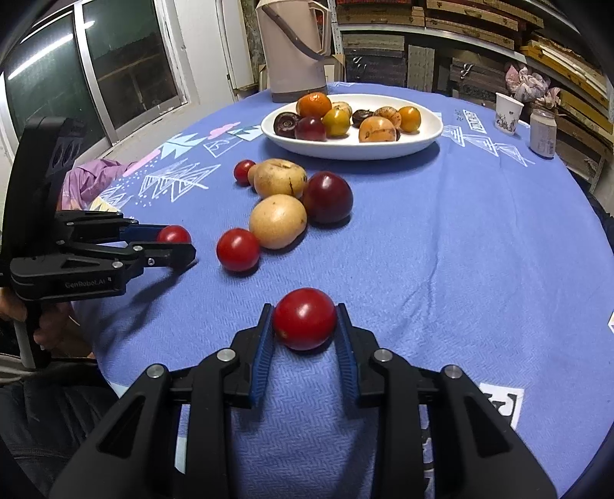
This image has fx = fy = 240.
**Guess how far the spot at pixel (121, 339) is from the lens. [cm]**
13.2 centimeters

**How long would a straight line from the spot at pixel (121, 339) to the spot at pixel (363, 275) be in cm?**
18.7 centimeters

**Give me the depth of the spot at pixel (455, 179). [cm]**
21.3 centimeters

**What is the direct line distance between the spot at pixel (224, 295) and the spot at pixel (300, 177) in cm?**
11.4 centimeters

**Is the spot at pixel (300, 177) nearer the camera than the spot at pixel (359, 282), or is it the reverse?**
the spot at pixel (359, 282)

